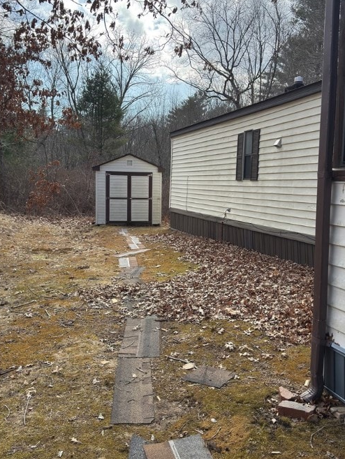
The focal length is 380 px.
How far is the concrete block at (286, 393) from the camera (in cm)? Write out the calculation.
Endpoints: (278, 388), (295, 398)
Real size ≈ 15.6 cm
Size in pixels = √((295 − 278)² + (398 − 388)²) = 20 px
Depth = focal length × real size ÷ size in pixels = 380 × 15.6 ÷ 20 = 296.4 cm
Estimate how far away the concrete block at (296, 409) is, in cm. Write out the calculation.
Endpoints: (277, 405), (314, 412)
Real size ≈ 28.3 cm
Size in pixels = √((314 − 277)² + (412 − 405)²) = 38 px
Depth = focal length × real size ÷ size in pixels = 380 × 28.3 ÷ 38 = 283.0 cm
